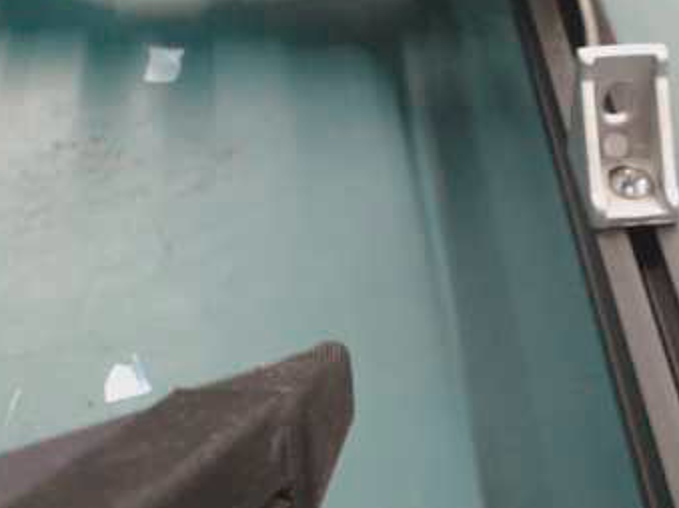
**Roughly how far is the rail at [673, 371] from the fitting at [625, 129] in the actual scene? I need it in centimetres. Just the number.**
5.8

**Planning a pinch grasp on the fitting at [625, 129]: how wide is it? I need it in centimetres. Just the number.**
2.0

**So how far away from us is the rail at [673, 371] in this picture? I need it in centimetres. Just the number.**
22.9

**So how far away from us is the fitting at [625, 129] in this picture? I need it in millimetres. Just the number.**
260

